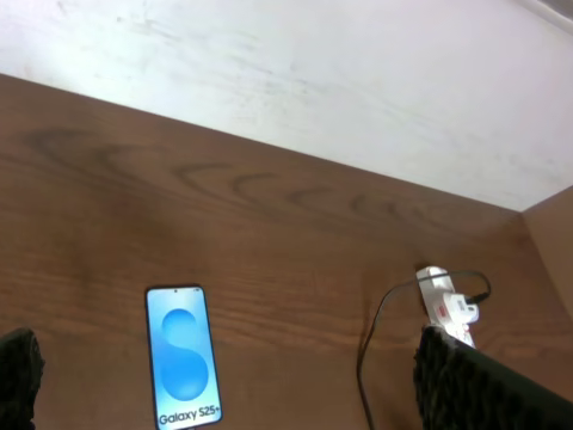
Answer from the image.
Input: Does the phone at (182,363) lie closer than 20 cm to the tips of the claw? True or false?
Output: False.
